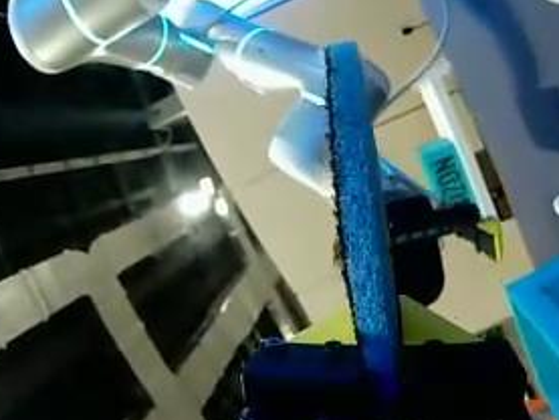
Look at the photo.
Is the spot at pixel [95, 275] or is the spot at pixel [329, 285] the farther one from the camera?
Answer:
the spot at pixel [95, 275]
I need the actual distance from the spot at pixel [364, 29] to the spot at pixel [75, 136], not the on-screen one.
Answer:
430 cm
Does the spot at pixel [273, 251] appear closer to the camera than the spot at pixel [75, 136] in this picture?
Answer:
yep
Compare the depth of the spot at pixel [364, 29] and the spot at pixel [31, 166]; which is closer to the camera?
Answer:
the spot at pixel [364, 29]
